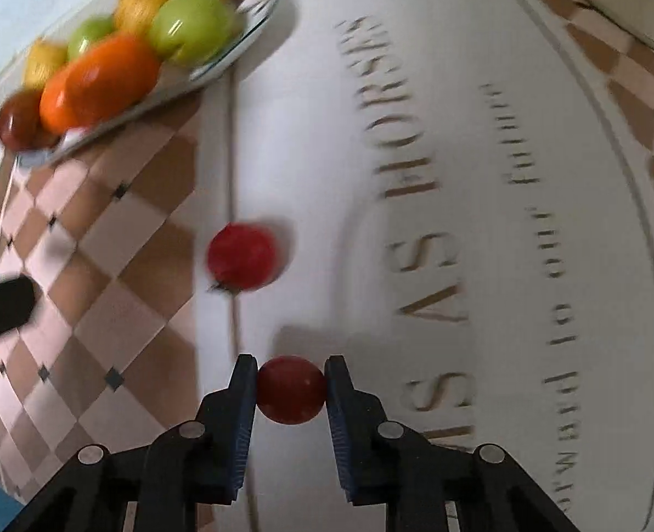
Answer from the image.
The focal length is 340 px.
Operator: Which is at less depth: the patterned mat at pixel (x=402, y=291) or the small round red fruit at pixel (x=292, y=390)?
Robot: the small round red fruit
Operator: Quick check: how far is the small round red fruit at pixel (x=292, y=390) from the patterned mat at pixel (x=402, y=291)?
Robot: 6.3 cm
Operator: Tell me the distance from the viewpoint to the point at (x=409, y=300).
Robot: 14.2 cm
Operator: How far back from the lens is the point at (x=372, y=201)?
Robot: 15.5 cm
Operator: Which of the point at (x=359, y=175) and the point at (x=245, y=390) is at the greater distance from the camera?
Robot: the point at (x=359, y=175)
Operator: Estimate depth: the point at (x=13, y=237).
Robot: 21.6 cm
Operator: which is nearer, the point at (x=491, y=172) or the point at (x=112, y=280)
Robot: the point at (x=491, y=172)
